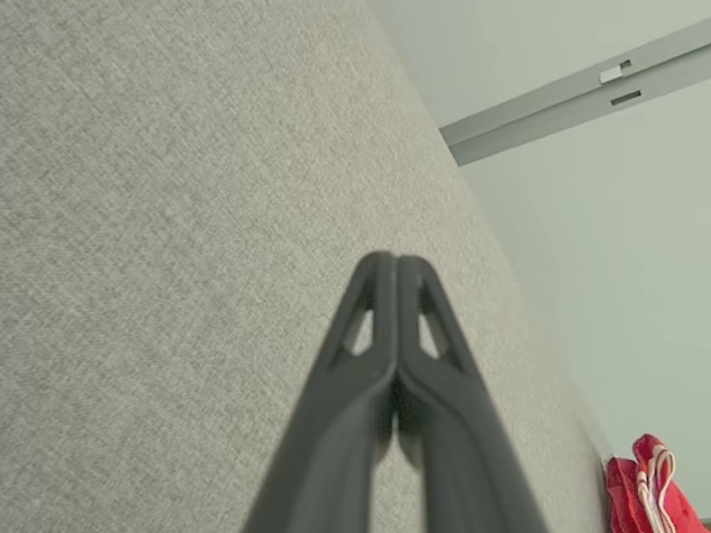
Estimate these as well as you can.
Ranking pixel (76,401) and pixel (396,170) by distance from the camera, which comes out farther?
It's pixel (396,170).

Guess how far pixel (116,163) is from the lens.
It's about 0.189m away.

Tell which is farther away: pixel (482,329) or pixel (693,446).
Farther: pixel (693,446)

